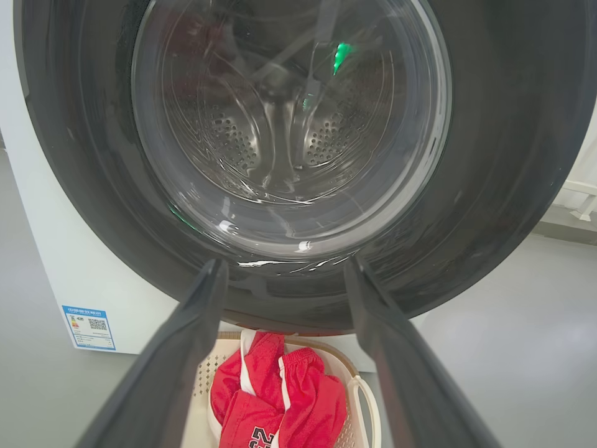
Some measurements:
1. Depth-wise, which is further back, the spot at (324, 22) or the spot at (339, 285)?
It would be the spot at (339, 285).
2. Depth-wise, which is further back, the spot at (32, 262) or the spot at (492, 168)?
It would be the spot at (32, 262).
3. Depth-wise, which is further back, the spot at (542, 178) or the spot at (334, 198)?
It would be the spot at (334, 198).
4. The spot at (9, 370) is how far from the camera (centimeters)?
Approximately 49.4 cm.
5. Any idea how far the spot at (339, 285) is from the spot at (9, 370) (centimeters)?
~59.4 cm
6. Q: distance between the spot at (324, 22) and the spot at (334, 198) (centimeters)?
About 20.2 cm apart.
